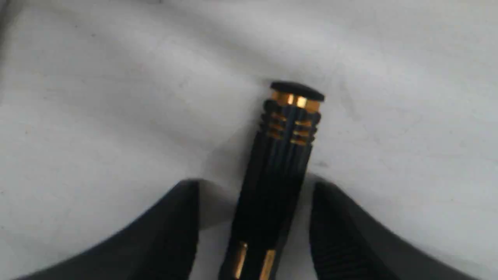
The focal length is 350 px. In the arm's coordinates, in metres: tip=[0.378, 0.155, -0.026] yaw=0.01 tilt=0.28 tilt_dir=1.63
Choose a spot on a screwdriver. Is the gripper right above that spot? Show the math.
Screwdriver: pixel (284, 155)
Where the gripper would land: (255, 207)
Offset right in the image ≈ 0.008 m
Offset up in the image ≈ 0.021 m
Image right, in the arm's axes = (cos(yaw), sin(yaw)) = (cos(0.01), sin(0.01)) = (1.000, 0.010)
Image up, in the arm's axes = (-sin(yaw), cos(yaw)) = (-0.010, 1.000)
Move = offset right × image right + offset up × image up = 0.008 × (1.000, 0.010) + 0.021 × (-0.010, 1.000) = (0.008, 0.021) m
Target = tip + move = (0.378, 0.155) + (0.008, 0.021) = (0.386, 0.176) m
Length of the move = √(0.008² + 0.021²) = 0.022 m
Lined up (within 0.02 m)? 0.022 ≥ 0.02, so no
